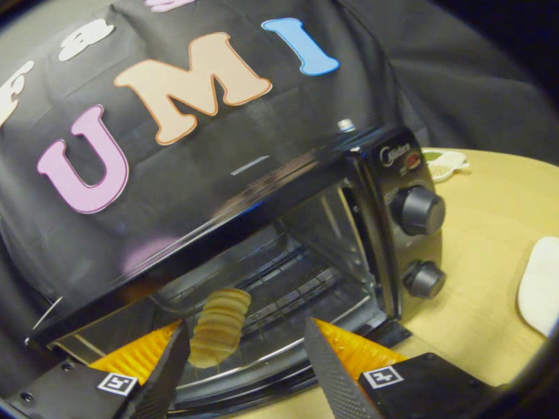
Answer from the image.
Operator: quick check: the spot at pixel (300, 126) or the spot at pixel (349, 388) closer to cam?
Robot: spot at pixel (349, 388)
Operator: For my depth test, please say which of the spot at pixel (394, 368) and the spot at pixel (197, 189) is the farther object.
Robot: spot at pixel (197, 189)
Operator: Distance between the spot at pixel (227, 121) and the spot at pixel (167, 248) please
Report lengths in cm. Just the number.
Robot: 53.2
Operator: Do you think the spot at pixel (413, 94) or the spot at pixel (167, 248) is closer to the camera?
Robot: spot at pixel (167, 248)
